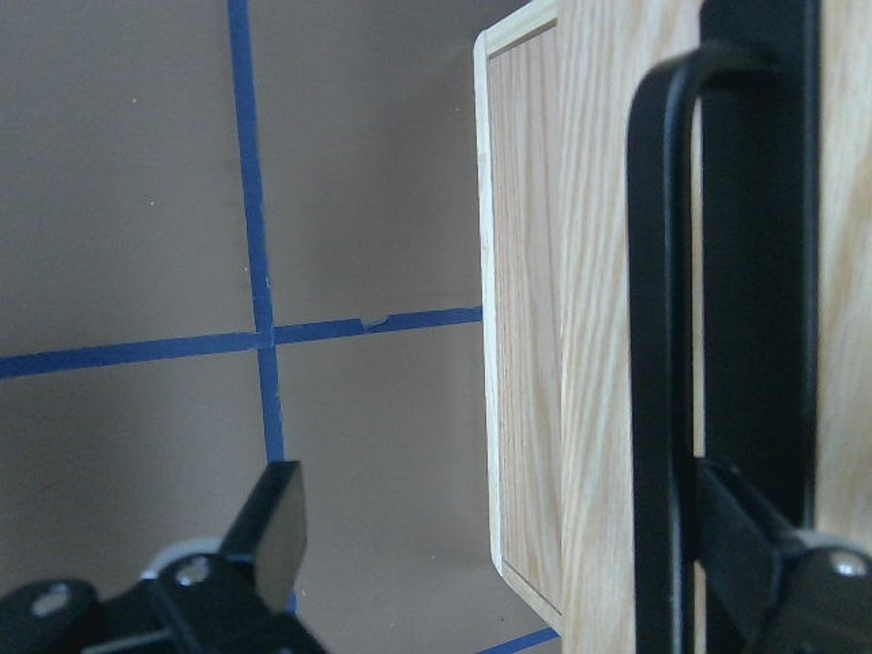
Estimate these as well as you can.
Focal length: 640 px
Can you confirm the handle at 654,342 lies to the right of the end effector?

yes

